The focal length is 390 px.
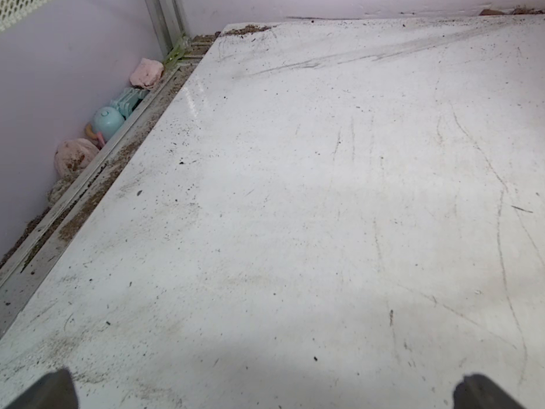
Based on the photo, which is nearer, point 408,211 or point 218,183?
point 408,211

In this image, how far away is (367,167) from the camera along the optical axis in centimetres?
26.2

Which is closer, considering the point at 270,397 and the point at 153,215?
the point at 270,397

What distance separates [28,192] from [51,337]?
0.535ft

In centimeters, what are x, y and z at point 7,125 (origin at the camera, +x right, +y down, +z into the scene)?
(-21.1, -6.0, 30.8)

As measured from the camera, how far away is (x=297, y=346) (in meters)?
0.19

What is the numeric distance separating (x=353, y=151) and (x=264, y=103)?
96mm

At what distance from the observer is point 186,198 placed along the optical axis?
10.66 inches

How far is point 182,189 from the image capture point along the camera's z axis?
0.28 m

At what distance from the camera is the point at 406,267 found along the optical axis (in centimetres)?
21.1

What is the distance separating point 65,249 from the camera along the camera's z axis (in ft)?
0.90

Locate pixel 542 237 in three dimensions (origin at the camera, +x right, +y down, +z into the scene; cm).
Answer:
(14.1, 1.5, 20.9)

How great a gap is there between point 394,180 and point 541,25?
0.23 meters

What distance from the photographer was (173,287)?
0.23 meters

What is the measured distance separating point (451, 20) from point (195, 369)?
366 millimetres

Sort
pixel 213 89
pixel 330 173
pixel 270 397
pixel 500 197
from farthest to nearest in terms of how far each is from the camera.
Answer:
pixel 213 89, pixel 330 173, pixel 500 197, pixel 270 397

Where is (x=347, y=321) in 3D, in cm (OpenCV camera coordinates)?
(3.7, 5.3, 19.8)

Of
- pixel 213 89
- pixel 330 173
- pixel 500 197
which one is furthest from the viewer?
pixel 213 89

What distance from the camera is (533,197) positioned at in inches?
8.92

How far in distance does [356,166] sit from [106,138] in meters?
0.25

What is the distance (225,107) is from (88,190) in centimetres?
12.9

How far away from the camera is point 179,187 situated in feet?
0.92

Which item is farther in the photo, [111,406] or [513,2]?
[513,2]
